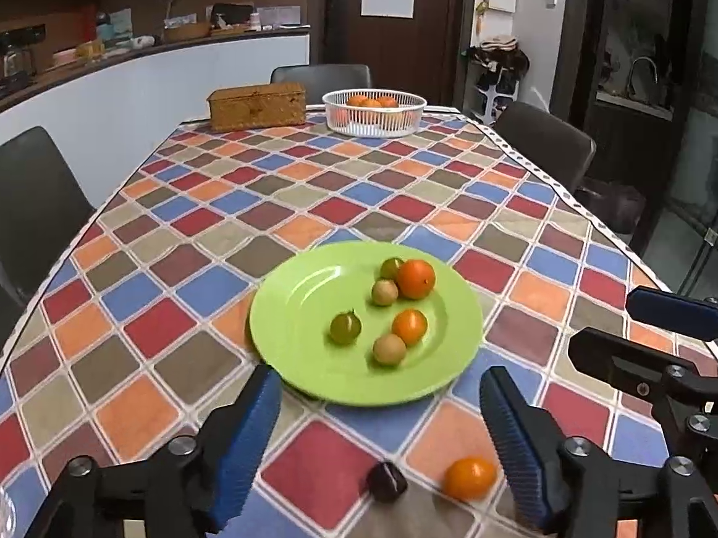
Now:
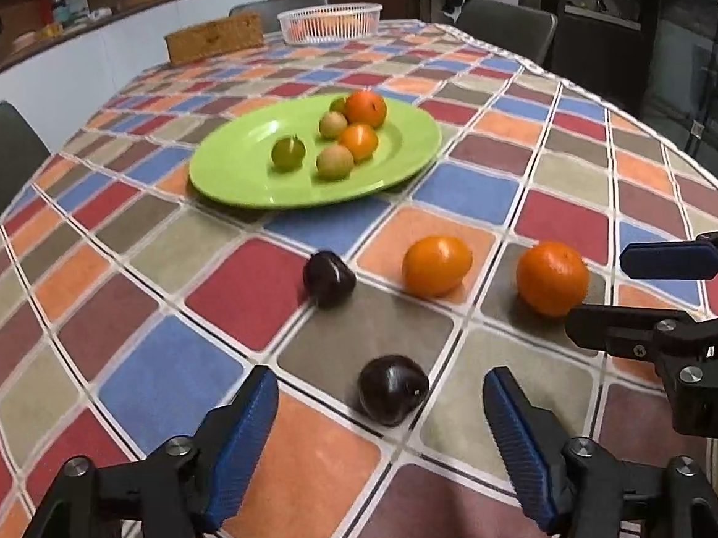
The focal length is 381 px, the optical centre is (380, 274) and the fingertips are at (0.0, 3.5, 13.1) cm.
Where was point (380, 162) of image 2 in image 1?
[428, 347]
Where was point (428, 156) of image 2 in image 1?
[470, 351]
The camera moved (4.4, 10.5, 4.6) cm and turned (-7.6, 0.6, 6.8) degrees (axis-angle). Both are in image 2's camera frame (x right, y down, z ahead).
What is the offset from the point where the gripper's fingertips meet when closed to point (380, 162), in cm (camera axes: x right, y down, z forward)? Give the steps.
In image 1: (428, 347)
Lens distortion: small
Without the rotation = (428, 347) rotated by (7.6, -0.6, -6.8) degrees = (428, 290)
Parallax in y = 290 - 162 = 128 px
Pixels from centre = 290 - 274 = 16 px
Depth = (focal length * move down - pixels from centre * move ahead) / parallax = (381 * 10.5 - 16 * 4.6) / 128 = (4000.5 - 73.6) / 128 = 3926.9 / 128 = 30.7 cm
Right of the camera ≈ 0.1 cm
Down from the camera ≈ -9.3 cm
Offset = (right, down, depth) - fingertips = (0.1, -9.3, 30.7) - (0.0, 3.5, 13.1) = (0.1, -12.8, 17.6) cm
Would closing now pinch that exact spot? no
